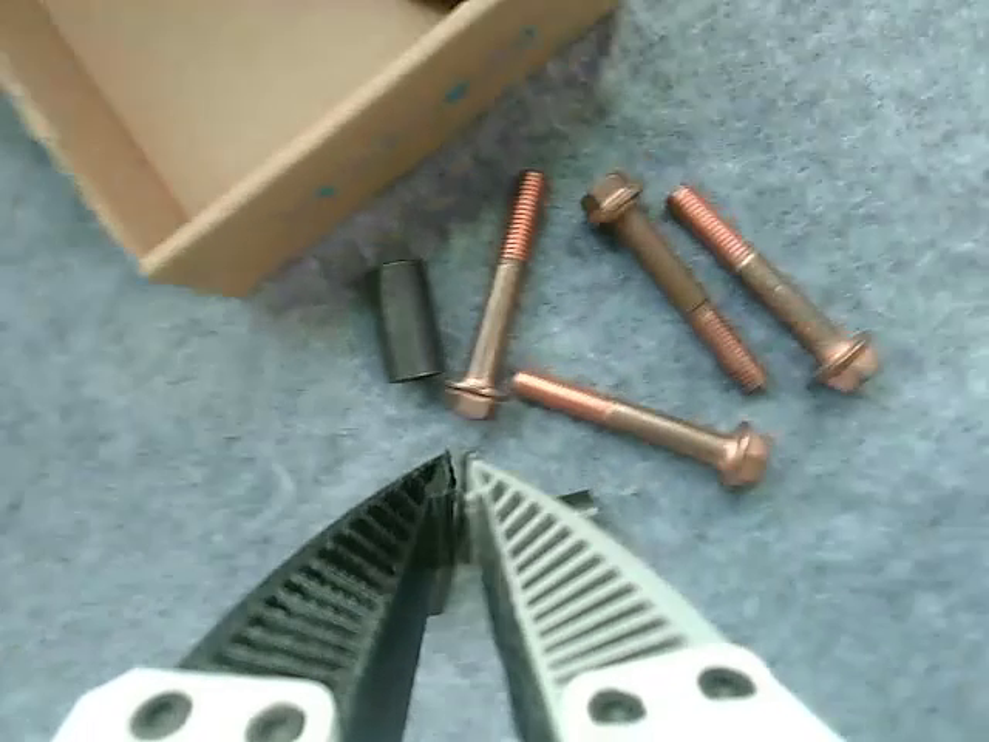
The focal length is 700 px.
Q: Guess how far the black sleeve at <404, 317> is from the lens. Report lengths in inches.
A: 8.0 inches.
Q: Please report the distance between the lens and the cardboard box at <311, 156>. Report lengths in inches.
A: 6.7 inches.
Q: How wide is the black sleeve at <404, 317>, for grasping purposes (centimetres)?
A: 1.5 centimetres.
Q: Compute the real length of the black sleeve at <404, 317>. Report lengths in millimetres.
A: 35 millimetres.
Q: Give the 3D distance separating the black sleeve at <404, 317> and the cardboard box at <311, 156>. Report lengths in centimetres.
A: 5.2 centimetres.
